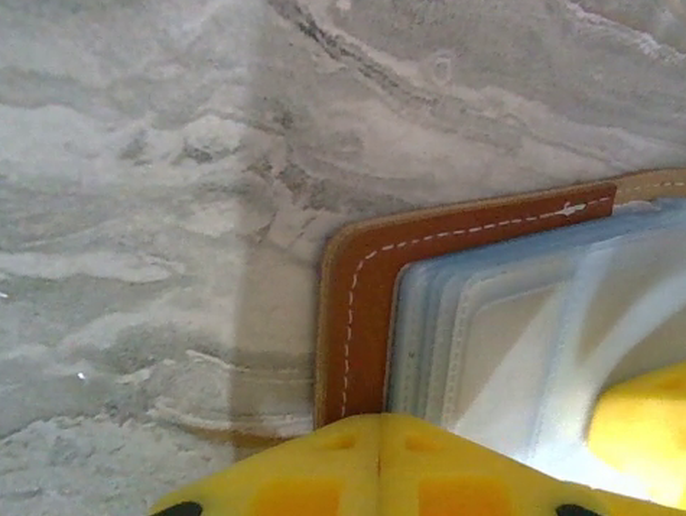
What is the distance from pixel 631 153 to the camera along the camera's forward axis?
10.3 centimetres

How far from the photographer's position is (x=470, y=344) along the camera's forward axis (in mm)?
86

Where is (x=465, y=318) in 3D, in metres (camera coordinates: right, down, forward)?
(0.018, 0.009, 0.083)

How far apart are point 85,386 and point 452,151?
5.7 cm

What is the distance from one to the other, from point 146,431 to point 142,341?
14 mm

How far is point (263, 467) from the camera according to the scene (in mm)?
73

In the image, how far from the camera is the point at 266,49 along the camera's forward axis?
0.204ft

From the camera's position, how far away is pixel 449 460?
73 mm

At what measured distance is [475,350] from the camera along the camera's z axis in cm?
8.8

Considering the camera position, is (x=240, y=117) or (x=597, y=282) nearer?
(x=240, y=117)

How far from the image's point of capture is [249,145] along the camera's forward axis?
6.6 cm

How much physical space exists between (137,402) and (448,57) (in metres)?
0.061

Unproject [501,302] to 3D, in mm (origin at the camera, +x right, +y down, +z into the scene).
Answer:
(24, 7, 86)

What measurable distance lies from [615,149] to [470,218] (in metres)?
0.036

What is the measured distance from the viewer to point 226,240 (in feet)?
0.231

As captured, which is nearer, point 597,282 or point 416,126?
point 416,126

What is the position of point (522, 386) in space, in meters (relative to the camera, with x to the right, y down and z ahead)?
(0.032, 0.023, 0.099)

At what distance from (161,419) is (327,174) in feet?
0.129

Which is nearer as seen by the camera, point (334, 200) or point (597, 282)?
point (334, 200)

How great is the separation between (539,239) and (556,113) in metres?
0.021

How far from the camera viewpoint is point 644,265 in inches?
4.06
